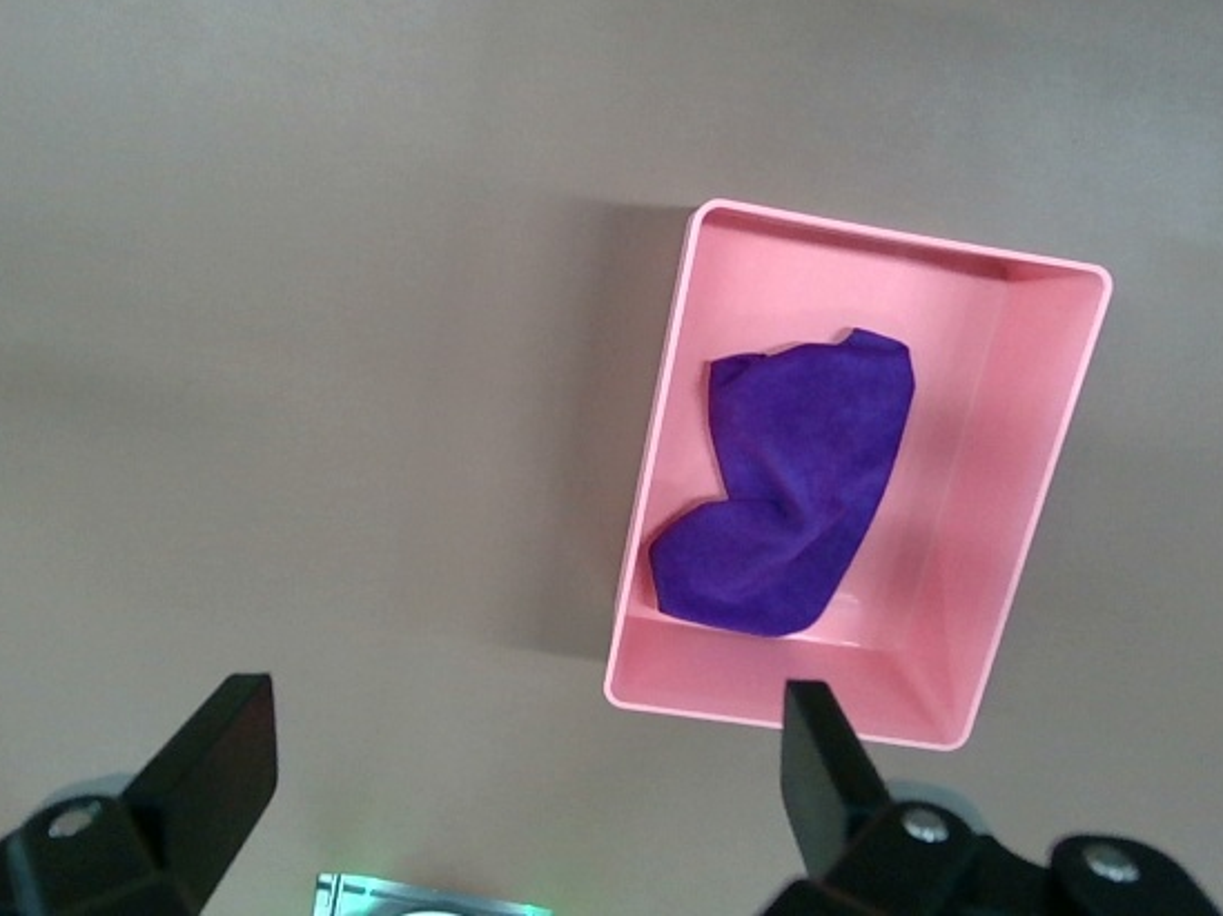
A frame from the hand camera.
> Do you know how wide the cloth is?
0.115 m
> Depth of the pink bin from the viewer?
0.578 m
